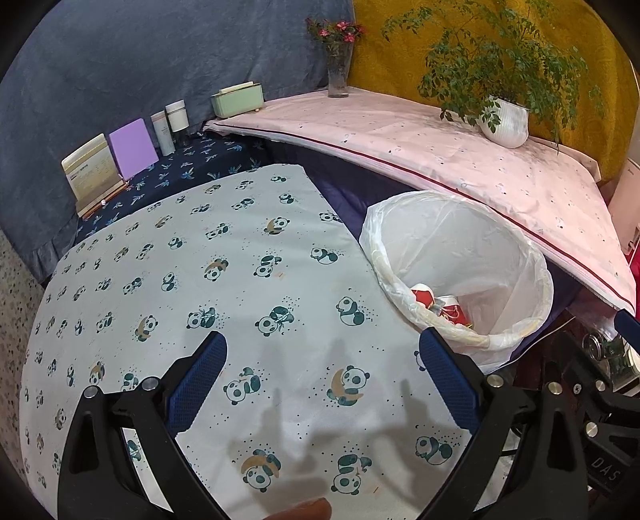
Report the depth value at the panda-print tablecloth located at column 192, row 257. 30.2 cm
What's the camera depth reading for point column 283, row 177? 43.9 cm
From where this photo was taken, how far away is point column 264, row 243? 30.6 cm
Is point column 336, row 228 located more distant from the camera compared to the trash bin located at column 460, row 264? no
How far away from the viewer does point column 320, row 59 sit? 92.8 cm
